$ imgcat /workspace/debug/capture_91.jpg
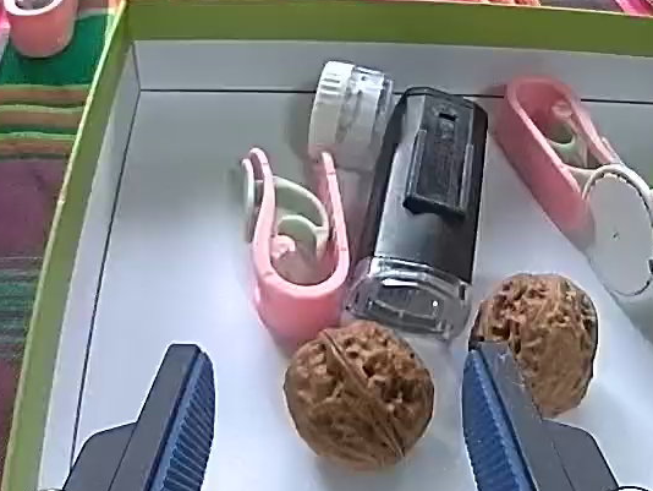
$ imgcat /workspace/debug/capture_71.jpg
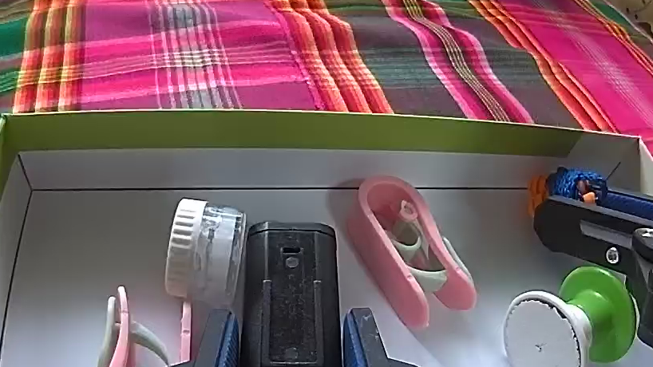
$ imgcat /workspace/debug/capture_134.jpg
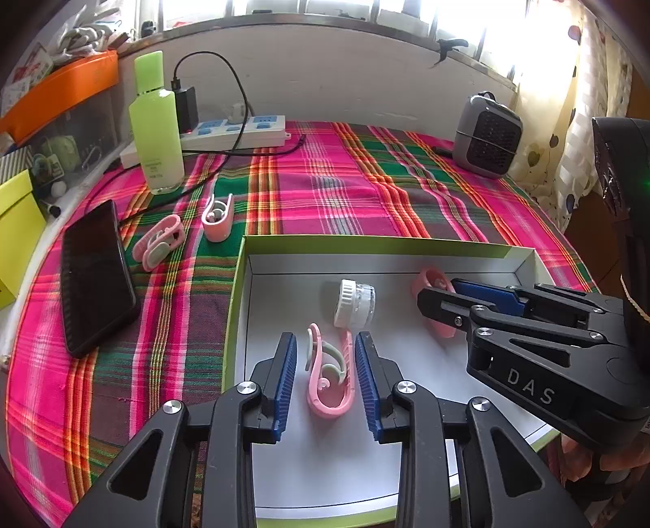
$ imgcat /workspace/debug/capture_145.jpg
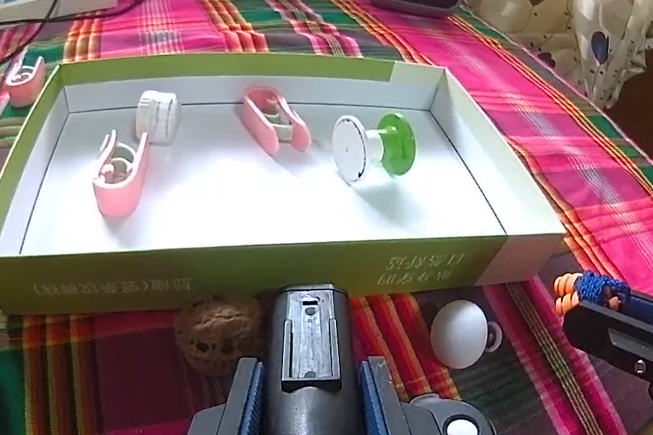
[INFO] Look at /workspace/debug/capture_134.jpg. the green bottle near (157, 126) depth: 7 inches.
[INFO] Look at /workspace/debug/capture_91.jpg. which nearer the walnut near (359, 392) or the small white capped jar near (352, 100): The walnut.
